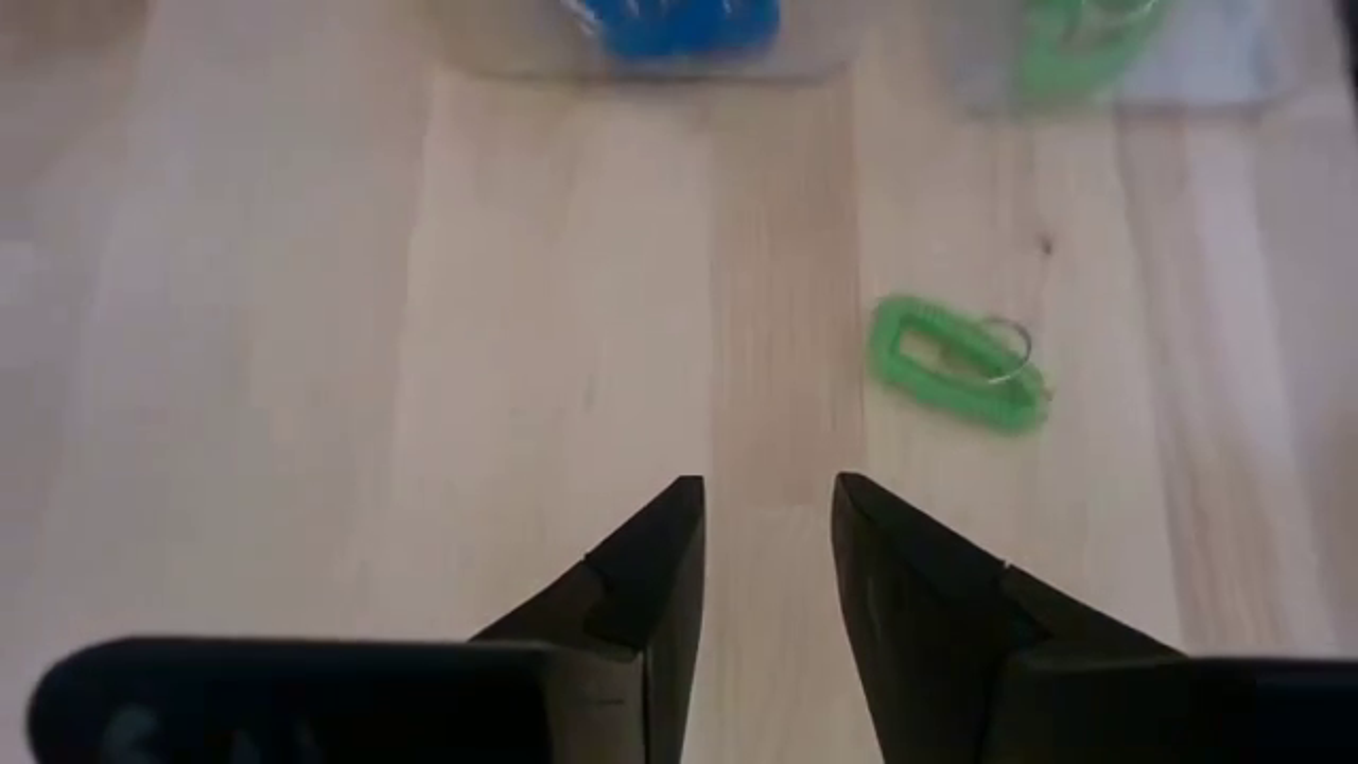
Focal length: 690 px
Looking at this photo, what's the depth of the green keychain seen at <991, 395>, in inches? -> Around 8.4 in.
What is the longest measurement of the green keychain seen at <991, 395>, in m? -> Around 0.059 m.
